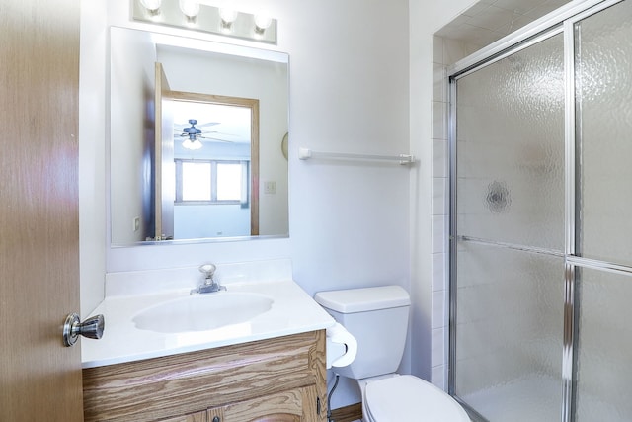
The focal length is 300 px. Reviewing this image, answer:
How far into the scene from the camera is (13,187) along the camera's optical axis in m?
0.45

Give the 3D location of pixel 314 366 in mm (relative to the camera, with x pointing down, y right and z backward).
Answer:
(502, -5, -973)

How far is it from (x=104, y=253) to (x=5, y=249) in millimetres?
870

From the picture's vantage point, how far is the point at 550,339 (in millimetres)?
1298

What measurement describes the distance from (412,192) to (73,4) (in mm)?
1555

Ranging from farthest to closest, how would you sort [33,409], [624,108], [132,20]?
[132,20] → [624,108] → [33,409]

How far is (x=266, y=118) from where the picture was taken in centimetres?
146

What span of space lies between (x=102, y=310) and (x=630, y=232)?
1895 mm

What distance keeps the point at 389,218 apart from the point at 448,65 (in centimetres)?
89

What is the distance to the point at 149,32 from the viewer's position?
1.28 metres

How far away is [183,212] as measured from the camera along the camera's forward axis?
4.37 feet

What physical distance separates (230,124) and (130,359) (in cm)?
103

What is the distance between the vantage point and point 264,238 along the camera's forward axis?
1441 millimetres

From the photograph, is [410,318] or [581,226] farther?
[410,318]

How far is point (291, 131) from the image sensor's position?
4.88 feet

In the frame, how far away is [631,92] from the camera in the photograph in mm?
1021

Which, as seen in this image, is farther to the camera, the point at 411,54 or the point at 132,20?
the point at 411,54

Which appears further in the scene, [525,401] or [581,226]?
[525,401]

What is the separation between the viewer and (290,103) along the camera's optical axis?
1482mm

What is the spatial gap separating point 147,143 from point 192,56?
438 mm

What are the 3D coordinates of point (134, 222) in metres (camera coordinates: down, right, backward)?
(0.05, -0.76, -1.26)

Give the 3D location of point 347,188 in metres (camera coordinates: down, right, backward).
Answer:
(-0.12, 0.16, -1.59)

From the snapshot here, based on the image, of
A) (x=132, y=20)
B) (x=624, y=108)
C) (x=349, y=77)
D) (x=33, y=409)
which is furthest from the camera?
(x=349, y=77)
